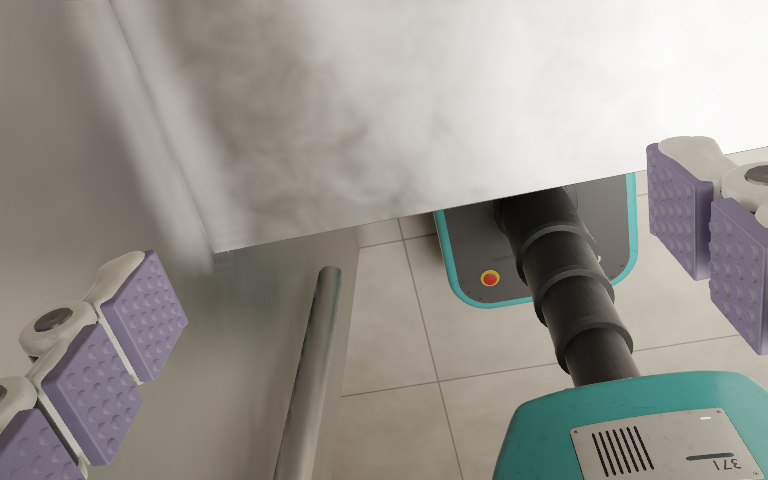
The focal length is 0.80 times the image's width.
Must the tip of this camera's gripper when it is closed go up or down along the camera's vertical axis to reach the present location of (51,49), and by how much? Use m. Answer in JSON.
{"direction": "up", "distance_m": 0.162}

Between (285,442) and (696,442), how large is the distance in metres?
0.497

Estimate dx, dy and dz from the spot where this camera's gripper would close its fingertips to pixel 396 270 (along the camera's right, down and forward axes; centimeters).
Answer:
(3.4, 9.1, 169.8)

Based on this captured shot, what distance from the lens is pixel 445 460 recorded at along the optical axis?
7.327 feet

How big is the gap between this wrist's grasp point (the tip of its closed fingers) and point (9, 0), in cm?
48.6

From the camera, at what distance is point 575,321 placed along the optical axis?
991mm

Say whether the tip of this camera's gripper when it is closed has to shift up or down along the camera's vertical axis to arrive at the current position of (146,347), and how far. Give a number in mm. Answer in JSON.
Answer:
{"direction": "down", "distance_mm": 24}

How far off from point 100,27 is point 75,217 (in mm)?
215

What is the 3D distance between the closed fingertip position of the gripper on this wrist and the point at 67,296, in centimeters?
42.5

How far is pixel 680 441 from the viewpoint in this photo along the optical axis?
0.695m

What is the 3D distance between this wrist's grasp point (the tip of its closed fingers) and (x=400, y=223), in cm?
162.2

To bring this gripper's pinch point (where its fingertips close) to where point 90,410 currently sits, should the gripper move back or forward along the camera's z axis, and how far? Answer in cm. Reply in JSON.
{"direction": "back", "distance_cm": 3.3}

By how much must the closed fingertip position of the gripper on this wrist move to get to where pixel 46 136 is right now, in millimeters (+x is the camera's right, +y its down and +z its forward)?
(-275, -83, 350)

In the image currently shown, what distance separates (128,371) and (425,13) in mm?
570

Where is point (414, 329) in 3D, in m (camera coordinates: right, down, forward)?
(0.096, 0.281, 1.952)

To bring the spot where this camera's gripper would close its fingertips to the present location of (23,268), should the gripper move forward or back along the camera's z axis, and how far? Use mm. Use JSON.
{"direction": "forward", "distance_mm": 297}

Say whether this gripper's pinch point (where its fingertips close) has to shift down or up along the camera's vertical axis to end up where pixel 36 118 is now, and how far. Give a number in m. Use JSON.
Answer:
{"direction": "up", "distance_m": 0.096}

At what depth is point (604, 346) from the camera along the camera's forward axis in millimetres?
939

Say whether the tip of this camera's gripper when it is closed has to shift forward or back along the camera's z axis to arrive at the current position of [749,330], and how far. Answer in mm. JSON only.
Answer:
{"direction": "back", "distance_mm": 44}

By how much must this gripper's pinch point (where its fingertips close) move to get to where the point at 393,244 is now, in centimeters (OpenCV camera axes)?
(2.4, 1.3, 165.5)
